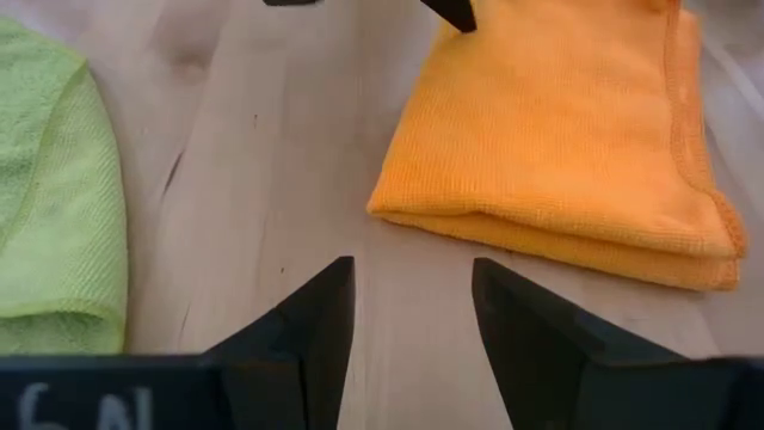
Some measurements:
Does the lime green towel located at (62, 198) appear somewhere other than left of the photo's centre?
No.
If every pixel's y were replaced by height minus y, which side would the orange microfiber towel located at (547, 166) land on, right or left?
Right.
